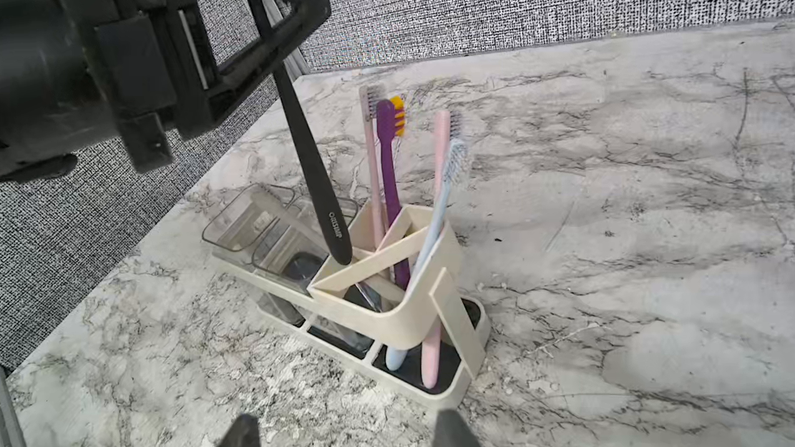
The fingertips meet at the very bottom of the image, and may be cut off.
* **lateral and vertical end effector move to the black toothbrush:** 2.1 centimetres left and 0.8 centimetres up
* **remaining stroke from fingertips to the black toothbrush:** 14.1 centimetres
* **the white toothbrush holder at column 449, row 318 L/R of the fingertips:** right
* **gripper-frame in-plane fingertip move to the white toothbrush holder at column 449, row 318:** 6.4 centimetres right and 9.4 centimetres down
